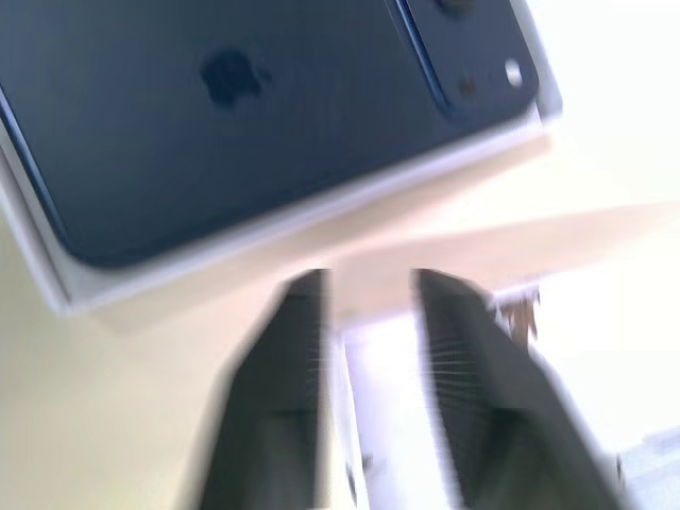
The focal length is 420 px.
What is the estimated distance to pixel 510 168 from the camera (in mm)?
169

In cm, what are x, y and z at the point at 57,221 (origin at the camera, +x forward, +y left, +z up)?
(11.0, 7.4, 0.9)

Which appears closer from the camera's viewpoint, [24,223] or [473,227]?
[24,223]

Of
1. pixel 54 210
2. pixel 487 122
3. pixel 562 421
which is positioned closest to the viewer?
pixel 562 421

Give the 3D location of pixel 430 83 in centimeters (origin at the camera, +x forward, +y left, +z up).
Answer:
(14.2, -3.3, 5.8)

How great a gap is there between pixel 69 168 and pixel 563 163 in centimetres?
18.2

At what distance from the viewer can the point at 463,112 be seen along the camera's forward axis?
0.484 ft

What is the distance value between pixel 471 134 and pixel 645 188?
0.100m

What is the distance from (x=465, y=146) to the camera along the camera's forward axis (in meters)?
0.155

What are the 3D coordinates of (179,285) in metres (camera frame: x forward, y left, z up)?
(0.128, 0.047, -0.009)

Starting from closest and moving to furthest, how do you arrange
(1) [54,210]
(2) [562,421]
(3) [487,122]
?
(2) [562,421] < (1) [54,210] < (3) [487,122]

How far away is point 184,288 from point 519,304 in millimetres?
111

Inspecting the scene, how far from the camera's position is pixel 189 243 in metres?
0.122

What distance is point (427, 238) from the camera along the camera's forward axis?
0.154m

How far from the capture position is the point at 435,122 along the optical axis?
0.471 ft

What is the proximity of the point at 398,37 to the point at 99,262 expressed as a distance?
0.116 metres

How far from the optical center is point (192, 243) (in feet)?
0.402

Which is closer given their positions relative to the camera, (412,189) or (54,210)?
(54,210)

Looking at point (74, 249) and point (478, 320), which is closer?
point (478, 320)

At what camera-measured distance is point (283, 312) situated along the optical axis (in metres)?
0.076

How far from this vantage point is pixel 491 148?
16.5 centimetres

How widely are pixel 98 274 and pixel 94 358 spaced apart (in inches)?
1.01

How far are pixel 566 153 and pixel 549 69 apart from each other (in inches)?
1.41
